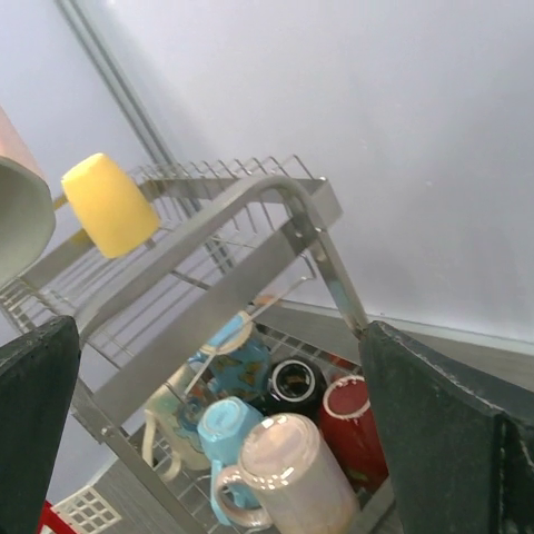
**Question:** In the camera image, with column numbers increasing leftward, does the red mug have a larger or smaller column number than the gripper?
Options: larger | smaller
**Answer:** smaller

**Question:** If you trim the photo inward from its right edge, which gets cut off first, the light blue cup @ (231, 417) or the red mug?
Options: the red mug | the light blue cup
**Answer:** the red mug

